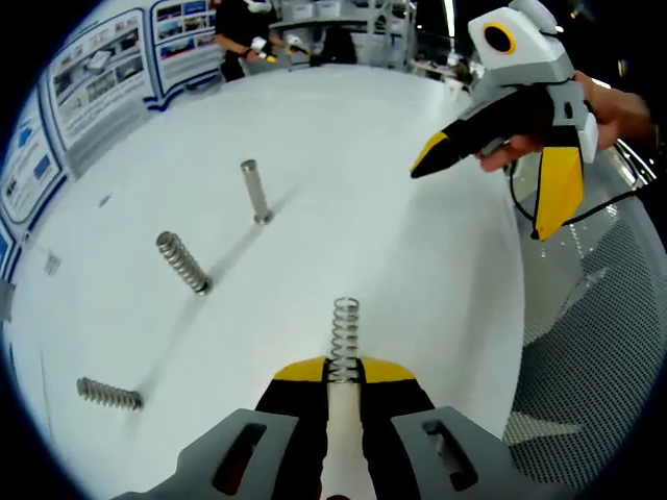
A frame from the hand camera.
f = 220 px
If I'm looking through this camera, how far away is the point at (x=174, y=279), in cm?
Along the camera's viewing axis, the point at (x=174, y=279) is 14.5 cm out.
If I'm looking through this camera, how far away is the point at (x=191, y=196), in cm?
Along the camera's viewing axis, the point at (x=191, y=196) is 20.6 cm out.
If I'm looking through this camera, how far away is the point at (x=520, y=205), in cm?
Along the camera's viewing axis, the point at (x=520, y=205) is 20.8 cm out.
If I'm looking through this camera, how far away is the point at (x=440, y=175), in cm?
Along the camera's viewing axis, the point at (x=440, y=175) is 23.7 cm out.
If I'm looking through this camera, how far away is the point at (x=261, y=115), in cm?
Along the camera's viewing axis, the point at (x=261, y=115) is 35.5 cm out.
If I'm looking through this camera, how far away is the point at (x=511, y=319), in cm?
Along the camera's viewing axis, the point at (x=511, y=319) is 13.2 cm out.
